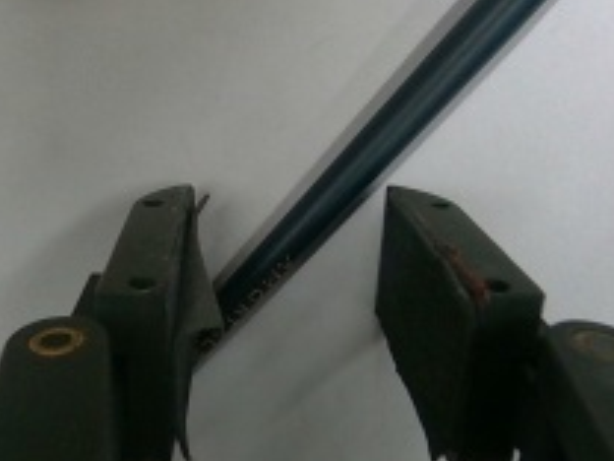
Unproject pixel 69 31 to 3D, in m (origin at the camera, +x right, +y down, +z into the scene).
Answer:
(-0.039, -0.033, 0.100)

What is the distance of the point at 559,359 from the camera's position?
6.8 cm

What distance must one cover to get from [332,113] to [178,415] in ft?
0.18

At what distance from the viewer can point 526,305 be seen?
0.234ft

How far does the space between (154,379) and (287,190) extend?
0.05 meters

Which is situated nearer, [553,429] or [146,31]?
[553,429]

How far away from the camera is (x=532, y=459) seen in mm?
72

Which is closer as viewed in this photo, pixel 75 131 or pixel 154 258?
pixel 154 258

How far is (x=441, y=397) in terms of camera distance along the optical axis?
0.08m

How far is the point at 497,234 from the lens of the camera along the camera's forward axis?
0.367 ft

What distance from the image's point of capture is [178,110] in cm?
10.3

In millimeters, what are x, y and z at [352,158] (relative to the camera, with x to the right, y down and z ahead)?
(7, -12, 107)

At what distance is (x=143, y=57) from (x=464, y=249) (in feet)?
0.19

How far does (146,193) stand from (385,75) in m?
0.04

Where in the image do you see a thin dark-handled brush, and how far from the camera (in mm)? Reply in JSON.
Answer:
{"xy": [399, 122], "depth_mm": 107}

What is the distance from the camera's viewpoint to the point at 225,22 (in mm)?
103

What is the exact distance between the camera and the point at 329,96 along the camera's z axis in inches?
4.18
